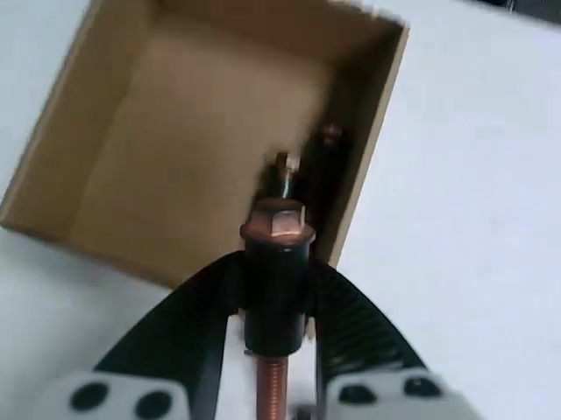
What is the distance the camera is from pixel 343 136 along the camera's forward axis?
0.751 feet

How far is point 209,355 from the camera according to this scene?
0.089m

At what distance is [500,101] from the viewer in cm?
25.2

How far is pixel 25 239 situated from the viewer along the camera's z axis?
234 mm

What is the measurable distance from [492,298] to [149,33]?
26.0cm

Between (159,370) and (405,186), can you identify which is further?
(405,186)

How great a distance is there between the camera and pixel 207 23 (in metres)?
0.247

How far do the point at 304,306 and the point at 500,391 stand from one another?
0.511 feet

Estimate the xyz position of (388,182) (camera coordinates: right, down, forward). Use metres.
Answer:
(0.061, -0.017, 0.242)

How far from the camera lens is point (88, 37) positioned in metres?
0.199

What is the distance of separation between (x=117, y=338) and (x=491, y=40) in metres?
0.295

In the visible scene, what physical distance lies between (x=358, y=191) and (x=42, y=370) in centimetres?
19.7

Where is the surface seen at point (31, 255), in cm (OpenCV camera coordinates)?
(-15.0, 2.7, 23.2)

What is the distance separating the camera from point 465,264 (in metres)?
0.231

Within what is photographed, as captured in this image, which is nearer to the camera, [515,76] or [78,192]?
[78,192]

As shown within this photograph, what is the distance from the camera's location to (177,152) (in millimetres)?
244

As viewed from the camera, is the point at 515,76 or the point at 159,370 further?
the point at 515,76

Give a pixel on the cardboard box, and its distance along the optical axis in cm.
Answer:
(105, 130), 23.4 cm
